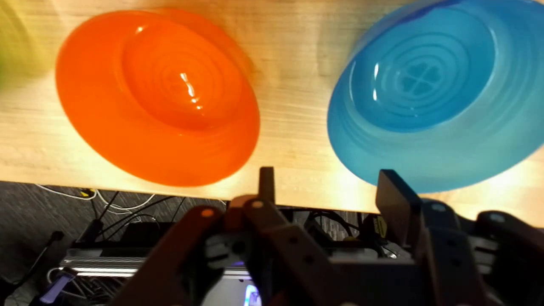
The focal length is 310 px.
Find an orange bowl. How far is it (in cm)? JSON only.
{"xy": [157, 97], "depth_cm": 23.5}
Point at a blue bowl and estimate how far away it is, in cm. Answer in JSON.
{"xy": [435, 118], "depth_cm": 22.3}
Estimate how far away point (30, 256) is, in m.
2.411
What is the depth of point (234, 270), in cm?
54.6
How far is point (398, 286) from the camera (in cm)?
8.6
